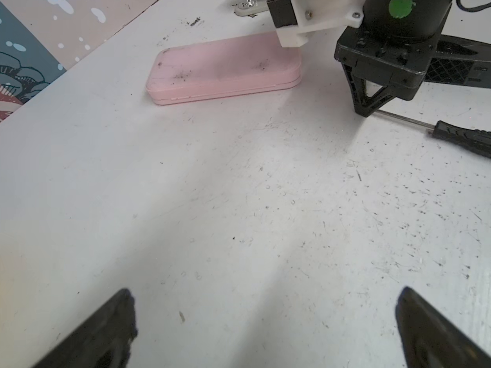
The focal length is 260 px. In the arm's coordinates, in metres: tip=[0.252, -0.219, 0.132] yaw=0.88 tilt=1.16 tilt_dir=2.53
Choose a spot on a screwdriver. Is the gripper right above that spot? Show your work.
Screwdriver: pixel (480, 141)
Going straight down, the gripper lands at: (291, 339)
Offset right in the image ~ 0.182 m
Offset up in the image ~ 0.133 m
Image right, in the arm's axes = (cos(yaw), sin(yaw)) = (cos(0.88), sin(0.88)) = (0.637, 0.771)
Image up, in the arm's axes = (-sin(yaw), cos(yaw)) = (-0.771, 0.637)
Move = offset right * image right + offset up * image up = 0.182 * (0.637, 0.771) + 0.133 * (-0.771, 0.637) = (0.013, 0.225) m
New position = tip + move = (0.252, -0.219) + (0.013, 0.225) = (0.265, 0.006) m
Length of the move = sqrt(0.013**2 + 0.225**2) = 0.225 m
Lined up (within 0.02 m)? 0.225 >= 0.02, so no
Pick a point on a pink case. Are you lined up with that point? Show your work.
Pink case: pixel (221, 67)
Going straight down, the gripper lands at: (291, 339)
Offset right in the image ~ -0.064 m
Offset up in the image ~ 0.265 m
Image right, in the arm's axes = (cos(yaw), sin(yaw)) = (cos(0.88), sin(0.88)) = (0.637, 0.771)
Image up, in the arm's axes = (-sin(yaw), cos(yaw)) = (-0.771, 0.637)
Move = offset right * image right + offset up * image up = -0.064 * (0.637, 0.771) + 0.265 * (-0.771, 0.637) = (-0.245, 0.119) m
New position = tip + move = (0.252, -0.219) + (-0.245, 0.119) = (0.007, -0.100) m
Length of the move = sqrt((-0.245)**2 + 0.119**2) = 0.272 m
Lined up (within 0.02 m)? 0.272 >= 0.02, so no
